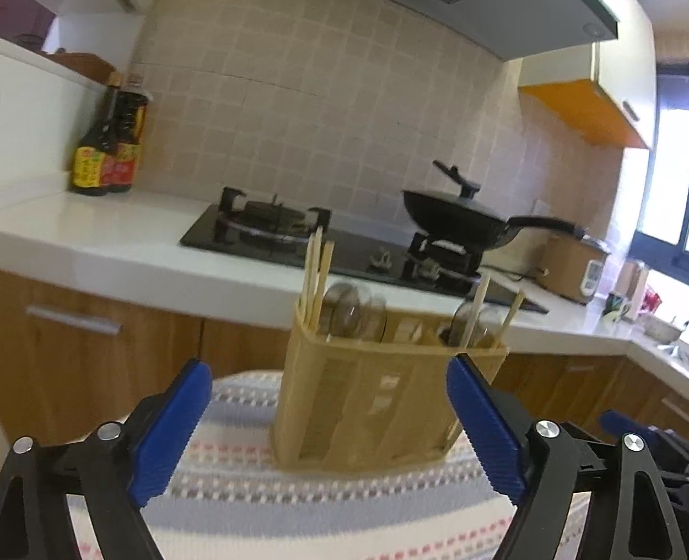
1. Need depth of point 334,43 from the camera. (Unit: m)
0.795
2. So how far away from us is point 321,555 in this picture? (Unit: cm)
18.9
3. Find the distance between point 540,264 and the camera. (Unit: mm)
1113
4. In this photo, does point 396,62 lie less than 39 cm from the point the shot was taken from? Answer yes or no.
no
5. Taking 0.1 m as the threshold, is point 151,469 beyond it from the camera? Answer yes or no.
no
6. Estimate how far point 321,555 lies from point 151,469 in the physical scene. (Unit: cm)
20.3
